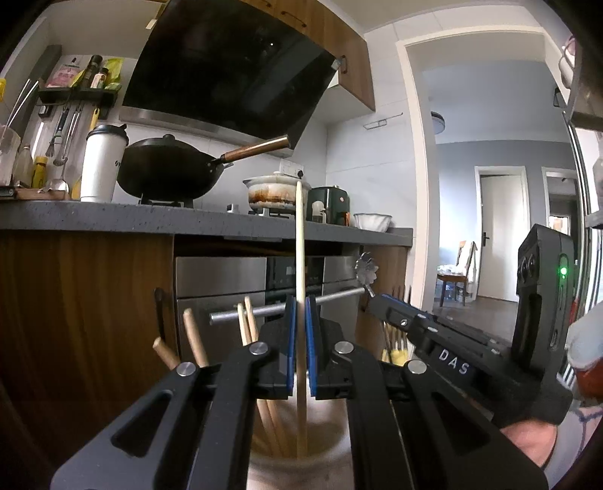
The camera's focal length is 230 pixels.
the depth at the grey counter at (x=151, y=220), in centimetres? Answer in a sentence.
The distance between the lens and the grey counter at (x=151, y=220) is 31.0 cm.
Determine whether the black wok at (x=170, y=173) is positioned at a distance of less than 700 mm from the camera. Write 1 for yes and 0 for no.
1
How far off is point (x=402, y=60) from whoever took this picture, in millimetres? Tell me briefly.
The depth of point (x=402, y=60) is 974 mm.
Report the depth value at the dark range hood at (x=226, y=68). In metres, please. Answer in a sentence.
From where the picture was taken, the dark range hood at (x=226, y=68) is about 0.713 m away.
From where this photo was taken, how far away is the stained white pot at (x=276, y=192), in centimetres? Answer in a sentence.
Looking through the camera, the stained white pot at (x=276, y=192) is about 79.7 cm away.
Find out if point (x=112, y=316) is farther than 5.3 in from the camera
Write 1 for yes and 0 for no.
1
